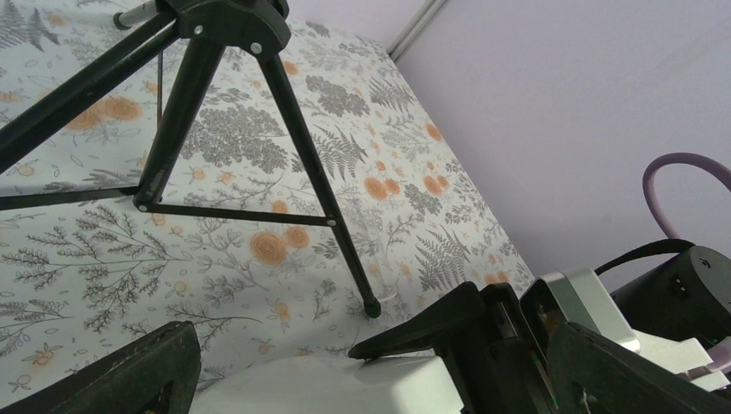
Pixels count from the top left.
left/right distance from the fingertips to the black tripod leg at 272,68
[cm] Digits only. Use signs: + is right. -5.9
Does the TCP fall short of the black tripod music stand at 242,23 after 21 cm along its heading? No.
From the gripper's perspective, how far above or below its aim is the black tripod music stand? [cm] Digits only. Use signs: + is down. -7.6
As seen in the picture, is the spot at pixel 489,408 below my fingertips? Yes.
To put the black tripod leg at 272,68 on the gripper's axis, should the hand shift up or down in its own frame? up
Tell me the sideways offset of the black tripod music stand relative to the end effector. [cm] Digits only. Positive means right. -6.7
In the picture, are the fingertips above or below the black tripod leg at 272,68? Below.
